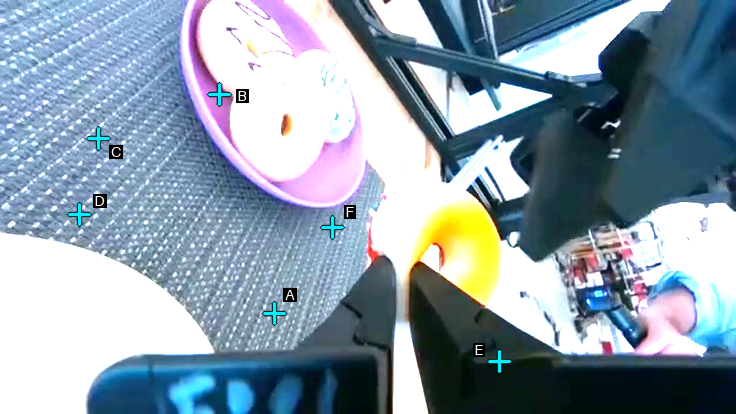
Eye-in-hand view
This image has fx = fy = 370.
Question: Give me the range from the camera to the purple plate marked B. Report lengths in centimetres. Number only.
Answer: 26.9

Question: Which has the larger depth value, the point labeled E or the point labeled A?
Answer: point labeled A

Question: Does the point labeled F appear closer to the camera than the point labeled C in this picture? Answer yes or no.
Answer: No.

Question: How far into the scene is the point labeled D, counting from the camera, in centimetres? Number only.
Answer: 19.5

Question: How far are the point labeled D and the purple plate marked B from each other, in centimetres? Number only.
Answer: 12.2

